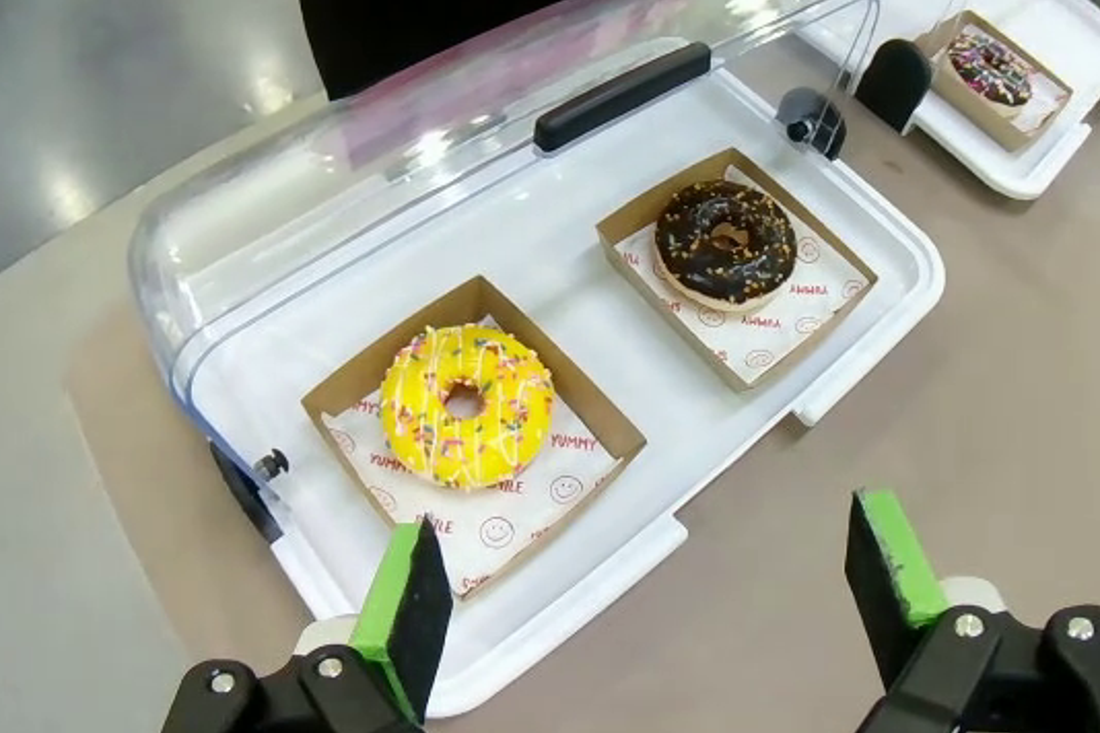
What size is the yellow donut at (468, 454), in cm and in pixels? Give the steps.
Physical span ≈ 9.2 cm
Opposite edges: (382, 407), (551, 407)
Apparent span = 551 - 382 = 169 px
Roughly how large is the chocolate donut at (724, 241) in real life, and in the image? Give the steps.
Physical span ≈ 9.0 cm
Opposite edges: (658, 246), (794, 246)
Apparent span = 794 - 658 = 136 px
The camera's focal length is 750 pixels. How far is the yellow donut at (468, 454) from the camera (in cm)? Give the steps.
Distance = focal length × physical span / apparent span = 750 × 9.2 / 169 = 40.8 cm
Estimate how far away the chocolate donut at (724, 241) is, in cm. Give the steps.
Distance = focal length × physical span / apparent span = 750 × 9.0 / 136 = 49.6 cm
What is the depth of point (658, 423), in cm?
43.1
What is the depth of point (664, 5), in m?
0.361
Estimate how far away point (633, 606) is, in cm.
37.9
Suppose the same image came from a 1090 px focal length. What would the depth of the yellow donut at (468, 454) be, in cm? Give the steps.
Distance = focal length × physical span / apparent span = 1090 × 9.2 / 169 = 59.3 cm
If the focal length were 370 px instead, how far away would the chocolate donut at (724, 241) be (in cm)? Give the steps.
Distance = focal length × physical span / apparent span = 370 × 9.0 / 136 = 24.5 cm
